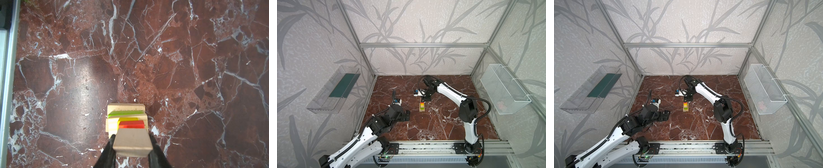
the plain tan wood block at column 132, row 140 z distance from camera	7.9 cm.
further back: the surface at column 163, row 155 or the surface at column 130, row 102	The surface at column 130, row 102.
the surface at column 136, row 156 camera depth	7.9 cm.
sensor-to-surface at column 146, row 27 distance	22.6 cm.
direct distance the plain tan wood block at column 132, row 140–the surface at column 136, row 156	1.3 cm.
